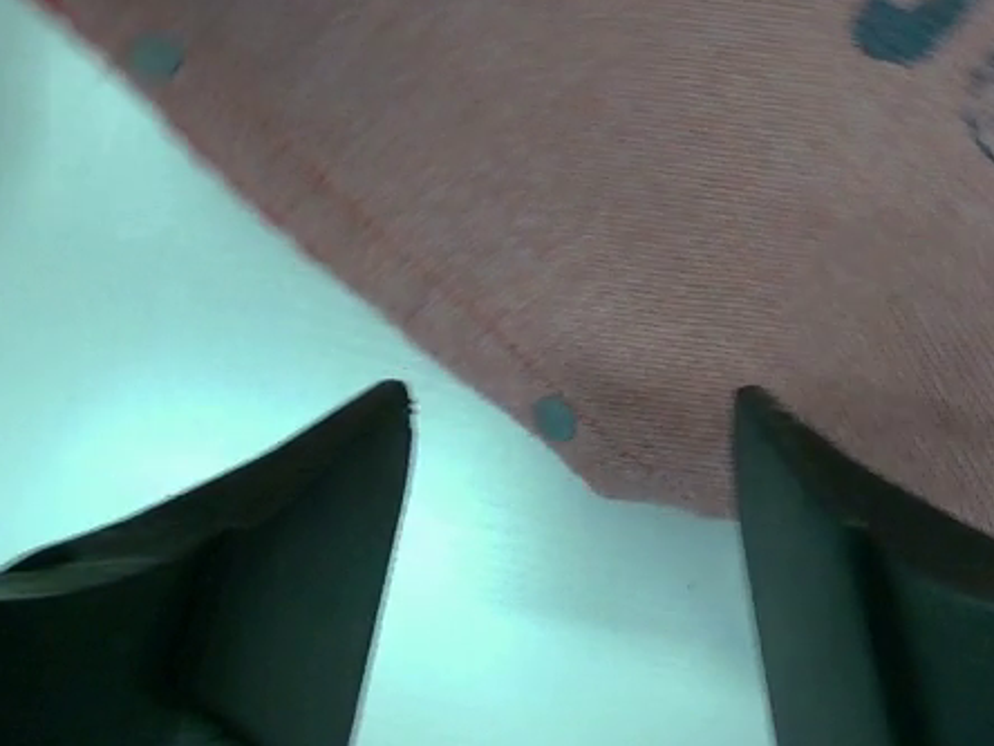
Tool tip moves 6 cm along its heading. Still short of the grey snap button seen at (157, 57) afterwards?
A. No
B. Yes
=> B
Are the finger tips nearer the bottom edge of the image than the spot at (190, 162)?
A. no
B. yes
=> B
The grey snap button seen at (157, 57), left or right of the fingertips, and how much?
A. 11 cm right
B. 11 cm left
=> B
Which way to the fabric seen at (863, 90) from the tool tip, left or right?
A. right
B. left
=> A
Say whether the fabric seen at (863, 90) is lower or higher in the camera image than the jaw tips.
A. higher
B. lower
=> A
